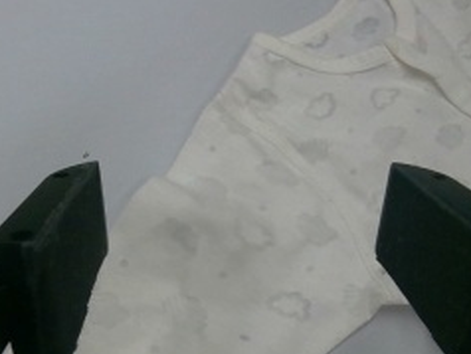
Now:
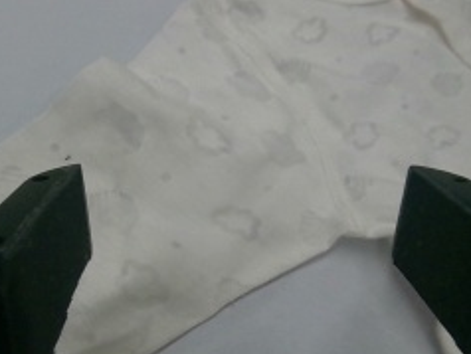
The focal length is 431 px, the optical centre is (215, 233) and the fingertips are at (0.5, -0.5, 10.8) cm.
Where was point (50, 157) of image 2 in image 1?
[124, 271]
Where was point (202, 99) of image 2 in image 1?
[239, 193]
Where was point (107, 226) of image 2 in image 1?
[183, 328]
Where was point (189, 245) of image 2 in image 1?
[254, 336]
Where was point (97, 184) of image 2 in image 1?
[167, 290]
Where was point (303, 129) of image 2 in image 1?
[331, 206]
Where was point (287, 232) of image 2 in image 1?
[334, 307]
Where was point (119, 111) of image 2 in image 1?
[174, 224]
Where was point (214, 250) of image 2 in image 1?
[276, 335]
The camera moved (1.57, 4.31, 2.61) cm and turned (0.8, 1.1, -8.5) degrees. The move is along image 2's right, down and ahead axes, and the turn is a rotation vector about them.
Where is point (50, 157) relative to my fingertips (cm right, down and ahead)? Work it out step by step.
Same point in image 1: (124, 271)
Lens distortion: small
Corrected for the turn = (124, 271) rotated by (-0.8, -1.1, 8.5) degrees = (110, 263)
Disparity in y = 263 - 157 = 106 px
Pixels from centre = 263 - 233 = 30 px
Depth = (focal length * move down - pixels from centre * move ahead) / disparity = (431 * 4.31 - 30 * 2.61) / 106 = (1857.61 - 78.3) / 106 = 1779.31 / 106 = 16.8 cm
Right of the camera = (x - centre x) * depth / focal length = (50 - 215) * 16.8 / 431 = -6.4 cm
Down from the camera = (y - centre y) * depth / focal length = (157 - 233) * 16.8 / 431 = -3.0 cm
Offset = (right, down, depth) - fingertips = (-6.4, -3.0, 16.8) - (0.5, -0.5, 10.8) = (-6.9, -2.5, 6.0) cm
Between the fingers? no
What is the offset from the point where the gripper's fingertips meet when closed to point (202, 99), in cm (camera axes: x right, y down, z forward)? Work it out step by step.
Same point in image 1: (239, 193)
Lens distortion: small
Corrected for the turn = (239, 193) rotated by (-0.8, -1.1, 8.5) degrees = (236, 202)
Disparity in y = 202 - 99 = 103 px
Pixels from centre = 202 - 233 = -31 px
Depth = (focal length * move down - pixels from centre * move ahead) / disparity = (431 * 4.31 - (-31) * 2.61) / 103 = (1857.61 - (-80.91)) / 103 = 1938.52 / 103 = 18.8 cm
Right of the camera = (x - centre x) * depth / focal length = (202 - 215) * 18.8 / 431 = -0.6 cm
Down from the camera = (y - centre y) * depth / focal length = (99 - 233) * 18.8 / 431 = -5.8 cm
Offset = (right, down, depth) - fingertips = (-0.6, -5.8, 18.8) - (0.5, -0.5, 10.8) = (-1.1, -5.3, 8.0) cm
Between the fingers? no
